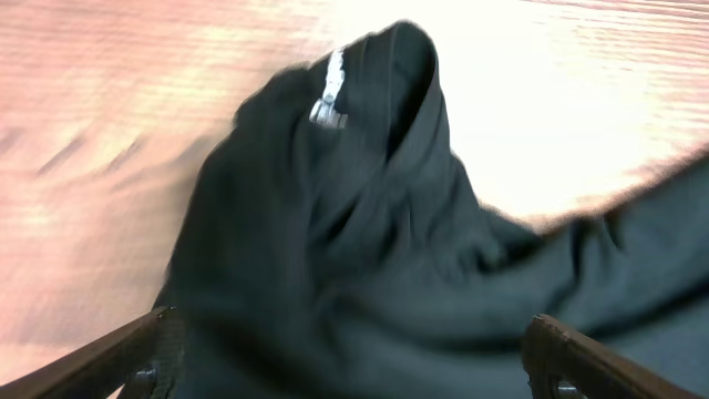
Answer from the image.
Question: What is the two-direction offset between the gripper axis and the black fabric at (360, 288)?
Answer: Right 0.4 cm, down 6.5 cm.

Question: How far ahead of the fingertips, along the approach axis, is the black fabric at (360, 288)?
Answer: Roughly 9.3 cm.

